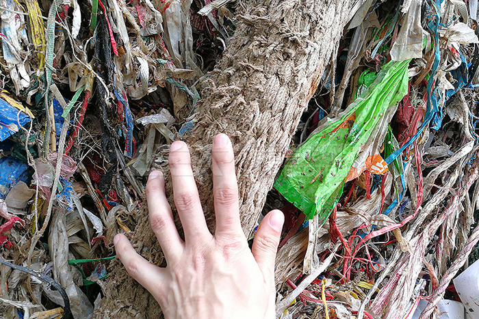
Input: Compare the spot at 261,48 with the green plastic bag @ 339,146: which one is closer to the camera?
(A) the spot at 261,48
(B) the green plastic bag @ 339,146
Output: A
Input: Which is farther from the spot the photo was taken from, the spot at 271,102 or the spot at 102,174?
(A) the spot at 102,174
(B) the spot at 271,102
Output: A
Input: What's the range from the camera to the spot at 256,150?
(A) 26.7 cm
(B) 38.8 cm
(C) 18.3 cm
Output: A
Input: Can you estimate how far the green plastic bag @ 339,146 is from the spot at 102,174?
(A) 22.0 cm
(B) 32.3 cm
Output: A
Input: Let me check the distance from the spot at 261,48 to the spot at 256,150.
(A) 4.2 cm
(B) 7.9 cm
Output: B
